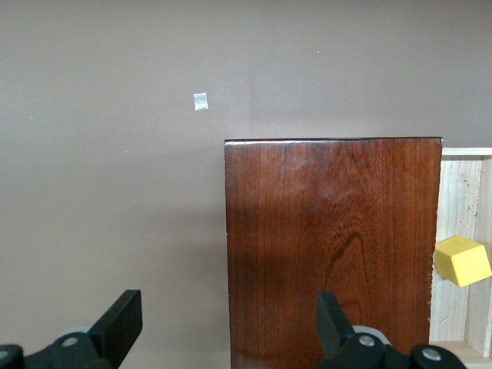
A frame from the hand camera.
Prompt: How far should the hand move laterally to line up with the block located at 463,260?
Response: Right by 30.9 centimetres.

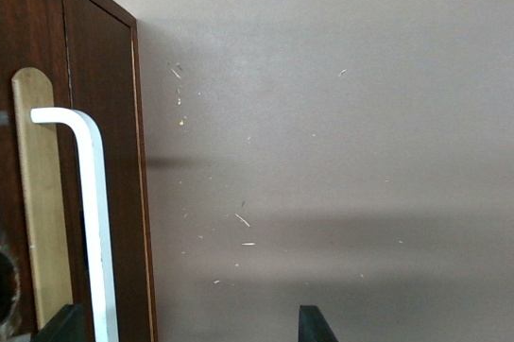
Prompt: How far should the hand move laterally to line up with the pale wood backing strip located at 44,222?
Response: Left by 7.7 centimetres.

